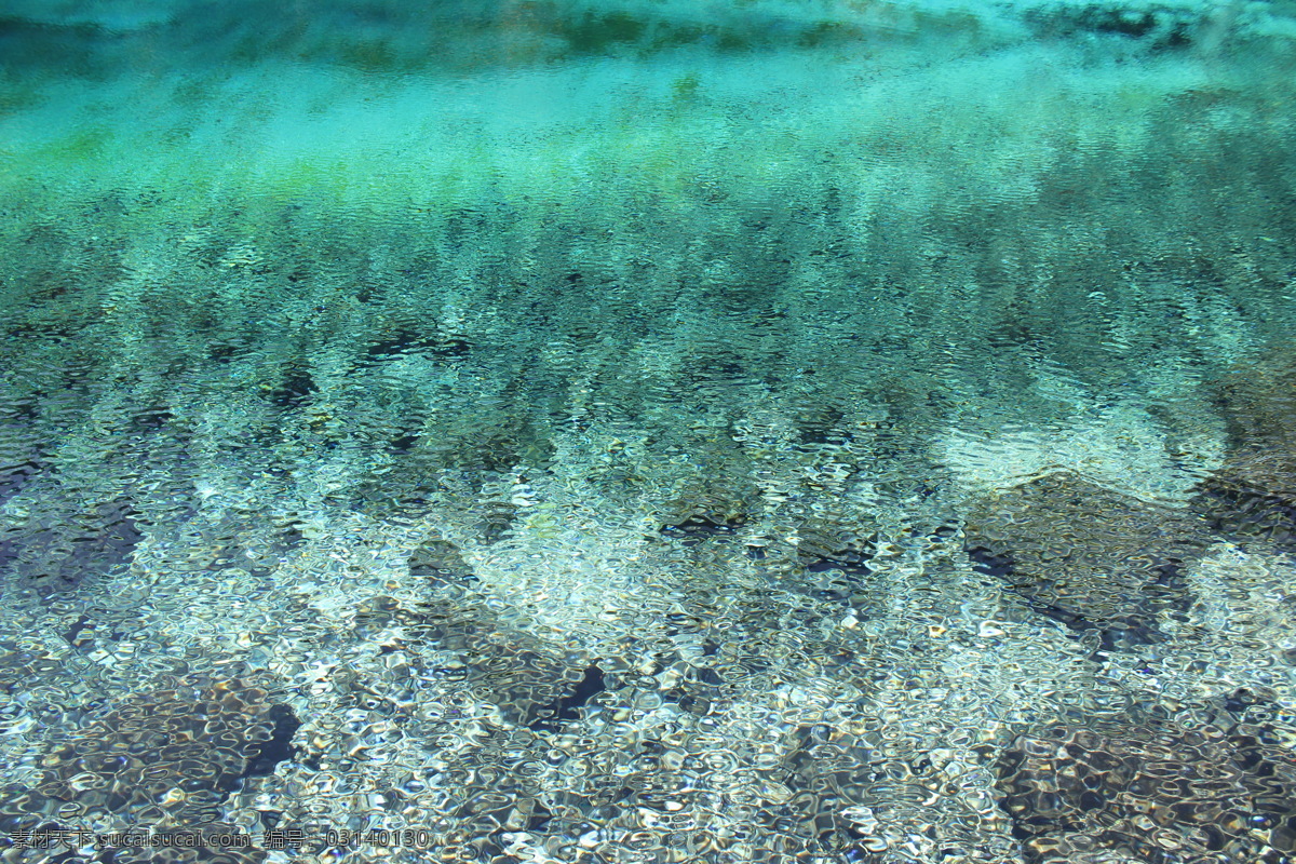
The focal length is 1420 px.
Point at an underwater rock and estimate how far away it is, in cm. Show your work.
Location: (1088, 556)
Endpoints: (968, 517), (1186, 590)
Span in pixels = sqrt((1186 - 968)**2 + (590 - 517)**2) = 230 px
Real span ~ 75.0 cm
Depth = focal length * real span / span in pixels = 1420 * 75.0 / 230 = 463.0 cm
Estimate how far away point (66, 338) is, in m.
5.883
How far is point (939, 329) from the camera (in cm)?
605.4
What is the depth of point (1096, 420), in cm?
533.2
